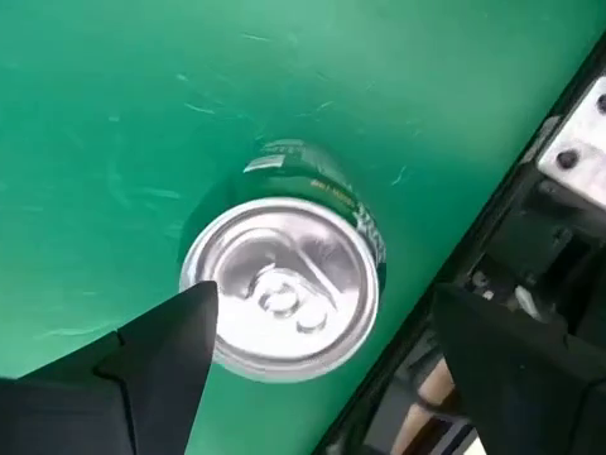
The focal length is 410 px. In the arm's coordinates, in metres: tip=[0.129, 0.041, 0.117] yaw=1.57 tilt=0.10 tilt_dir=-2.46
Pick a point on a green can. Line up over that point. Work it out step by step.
Green can: at (284, 293)
Where the gripper would land: (329, 287)
Gap right in the picture ≈ -0.012 m
Gap up in the picture ≈ -0.002 m
Picture right, in the arm's axes = (cos(yaw), sin(yaw)) = (cos(1.57), sin(1.57)) = (0.001, 1.000)
Picture up, in the arm's axes = (-sin(yaw), cos(yaw)) = (-1.000, 0.001)
Move = gap right × picture right + gap up × picture up = -0.012 × (0.001, 1.000) + (-0.002) × (-1.000, 0.001) = (0.002, -0.012) m
Target = tip + move = (0.129, 0.041) + (0.002, -0.012) = (0.131, 0.029) m
Distance to move = √(0.002² + (-0.012)²) = 0.012 m
Lined up before moving (within 0.02 m)? 0.012 < 0.02, so yes
